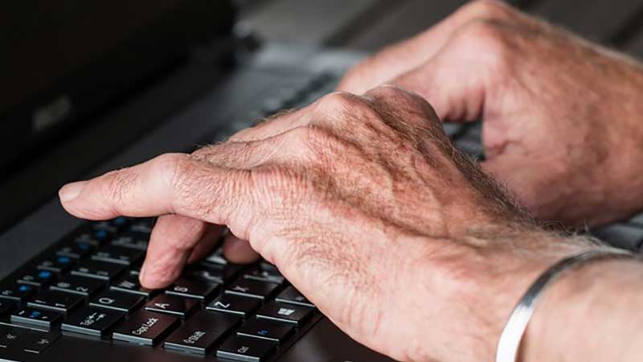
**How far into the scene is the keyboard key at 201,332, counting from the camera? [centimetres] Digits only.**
60.0

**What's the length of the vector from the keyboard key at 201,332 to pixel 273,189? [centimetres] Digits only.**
5.5

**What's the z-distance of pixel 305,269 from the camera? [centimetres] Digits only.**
58.7

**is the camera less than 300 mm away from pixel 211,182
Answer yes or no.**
no

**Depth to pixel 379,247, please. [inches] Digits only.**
22.9

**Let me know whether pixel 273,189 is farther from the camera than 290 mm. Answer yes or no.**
yes

